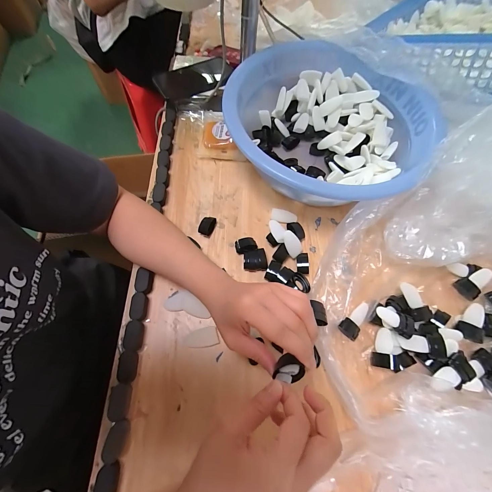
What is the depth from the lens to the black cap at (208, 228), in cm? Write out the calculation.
Opposite edges: (214, 217), (204, 236)
Actual span parallel to the image plane ≈ 3.5 cm
Span in the image = √((214 − 204)² + (236 − 217)²) = 21 px
Focal length ≈ 250 px
Depth = focal length × actual span ÷ span in the image = 250 × 3.5 ÷ 21 = 41.7 cm
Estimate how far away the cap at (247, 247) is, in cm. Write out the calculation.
Opposite edges: (235, 249), (255, 242)
Actual span parallel to the image plane ≈ 3.4 cm
Span in the image = √((255 − 235)² + (249 − 242)²) = 21 px
Depth = focal length × actual span ÷ span in the image = 250 × 3.4 ÷ 21 = 40.5 cm
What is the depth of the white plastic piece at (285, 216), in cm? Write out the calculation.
Opposite edges: (270, 214), (297, 219)
Actual span parallel to the image plane ≈ 4.6 cm
Span in the image = √((297 − 270)² + (219 − 214)²) = 27 px
Depth = focal length × actual span ÷ span in the image = 250 × 4.6 ÷ 27 = 42.6 cm
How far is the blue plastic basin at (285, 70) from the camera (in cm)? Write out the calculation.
Opposite edges: (224, 121), (445, 121)
Actual span parallel to the image plane ≈ 37.7 cm
Span in the image = 445 − 224 = 221 px
Depth = focal length × actual span ÷ span in the image = 250 × 37.7 ÷ 221 = 42.6 cm
